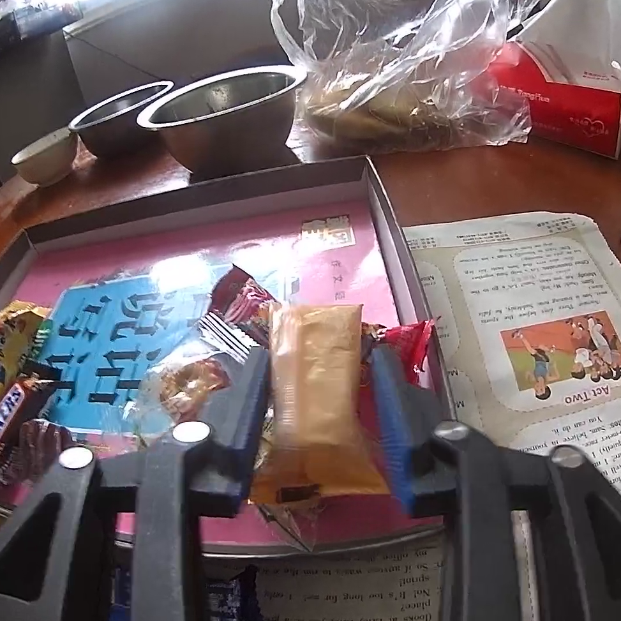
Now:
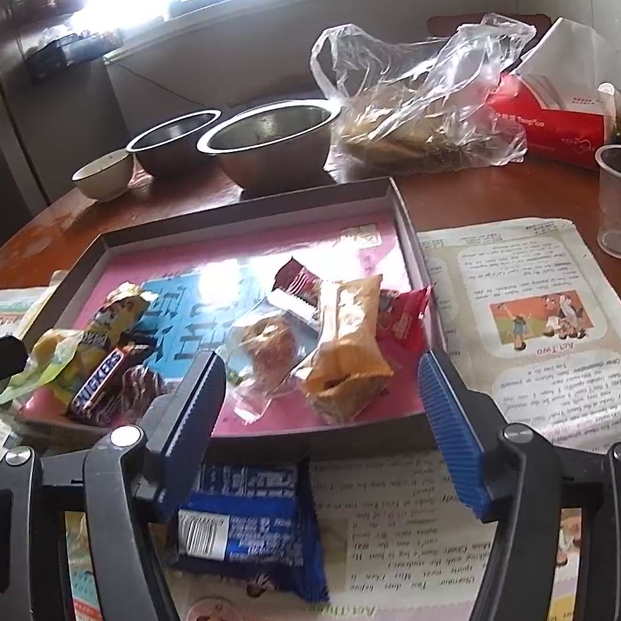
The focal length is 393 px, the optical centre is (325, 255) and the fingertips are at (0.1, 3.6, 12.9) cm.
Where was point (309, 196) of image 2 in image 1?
[266, 180]
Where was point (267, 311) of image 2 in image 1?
[196, 350]
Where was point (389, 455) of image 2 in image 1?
[367, 558]
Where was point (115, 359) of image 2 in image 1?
[15, 397]
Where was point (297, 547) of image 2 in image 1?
out of view
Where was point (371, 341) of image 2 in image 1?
[353, 426]
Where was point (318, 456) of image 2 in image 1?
[269, 562]
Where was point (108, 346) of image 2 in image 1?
[4, 380]
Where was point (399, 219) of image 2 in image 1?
[379, 211]
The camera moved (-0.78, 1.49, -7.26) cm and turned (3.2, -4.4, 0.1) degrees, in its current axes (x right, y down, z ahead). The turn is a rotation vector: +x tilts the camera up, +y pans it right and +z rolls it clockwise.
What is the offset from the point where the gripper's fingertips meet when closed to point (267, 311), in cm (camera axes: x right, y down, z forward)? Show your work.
Same point in image 1: (196, 350)
Lens distortion: small
Without the rotation = (196, 350) rotated by (-3.2, 4.4, -0.1) degrees = (227, 371)
Parallax in y = 371 − 311 = 60 px
Pixels from centre = 371 − 255 = 116 px
Depth = (focal length × move down − pixels from centre × move ahead) ÷ parallax = (393 × 1.49 − 116 × (-7.26)) ÷ 60 = (585.57 − (-842.16)) ÷ 60 = 1427.73 ÷ 60 = 23.8 cm
Right of the camera = (x − centre x) × depth ÷ focal length = (267 − 325) × 23.8 ÷ 393 = -3.5 cm
Down from the camera = (y − centre y) × depth ÷ focal length = (311 − 255) × 23.8 ÷ 393 = 3.4 cm
Offset = (right, down, depth) − fingertips = (-3.5, 3.4, 23.8) − (0.1, 3.6, 12.9) = (-3.6, -0.2, 10.9) cm
Would closing now pinch that exact spot? no
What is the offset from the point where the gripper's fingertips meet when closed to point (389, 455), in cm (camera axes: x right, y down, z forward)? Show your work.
Same point in image 1: (367, 558)
Lens distortion: too large to triangulate
Depth by eye ≈ 17.4 cm
Right of the camera ≈ 3.1 cm
Down from the camera ≈ 9.9 cm
Offset = (right, down, depth) − fingertips = (3.1, 9.9, 17.4) − (0.1, 3.6, 12.9) = (3.0, 6.3, 4.5) cm
Would closing now pinch that exact spot? no
